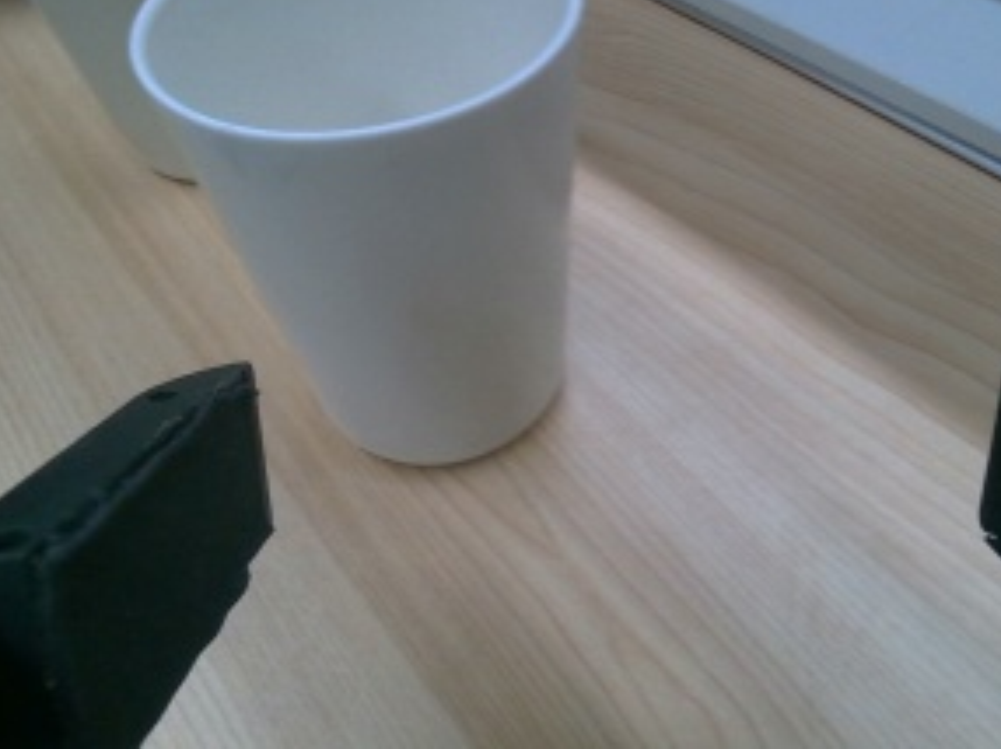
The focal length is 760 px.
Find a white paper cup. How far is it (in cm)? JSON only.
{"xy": [355, 40], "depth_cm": 16.4}
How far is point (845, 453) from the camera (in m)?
0.190
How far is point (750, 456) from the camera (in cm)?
18.9
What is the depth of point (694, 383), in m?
0.203
